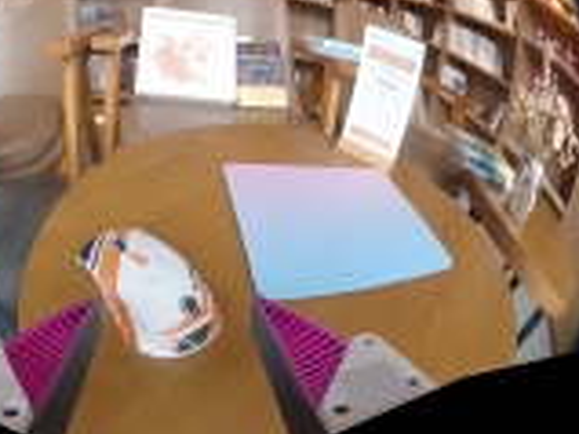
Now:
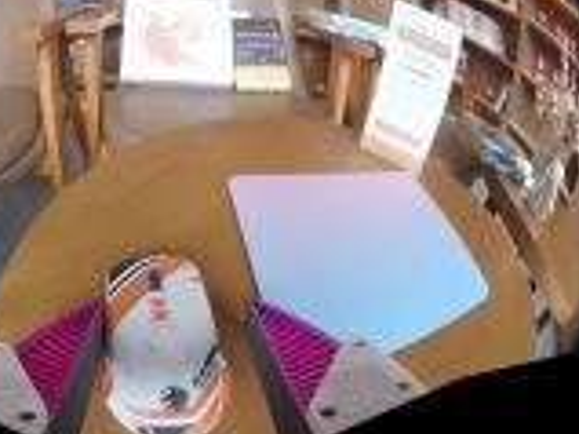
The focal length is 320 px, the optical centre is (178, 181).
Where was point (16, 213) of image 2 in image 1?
[29, 213]
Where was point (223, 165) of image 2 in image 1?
[220, 157]
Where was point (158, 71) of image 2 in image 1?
[169, 87]
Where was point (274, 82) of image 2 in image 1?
[273, 100]
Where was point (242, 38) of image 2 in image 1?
[244, 60]
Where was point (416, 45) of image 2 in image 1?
[384, 61]
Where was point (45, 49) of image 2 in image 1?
[71, 61]
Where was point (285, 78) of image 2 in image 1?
[282, 97]
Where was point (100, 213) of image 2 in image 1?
[123, 184]
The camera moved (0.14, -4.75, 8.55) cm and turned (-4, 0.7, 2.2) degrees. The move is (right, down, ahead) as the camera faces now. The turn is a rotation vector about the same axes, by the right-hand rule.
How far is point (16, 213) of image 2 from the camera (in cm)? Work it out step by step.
Same point in image 1: (29, 213)
Lens distortion: too large to triangulate
Depth: about 100.1 cm
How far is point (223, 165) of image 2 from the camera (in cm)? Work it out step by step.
Same point in image 1: (220, 157)
Lens distortion: small
Without the rotation = (220, 157) rotated by (4, -0.7, -2.2) degrees = (215, 133)
Shift in y = 133 - 165 = -32 px
Pixels from centre = 133 - 181 = -48 px
Depth = (focal length * move down - pixels from centre * move ahead) / shift = (320 * (-4.75) - (-48) * 8.55) / (-32) = (-1520 - (-410.4)) / (-32) = -1109.6 / (-32) = 34.7 cm
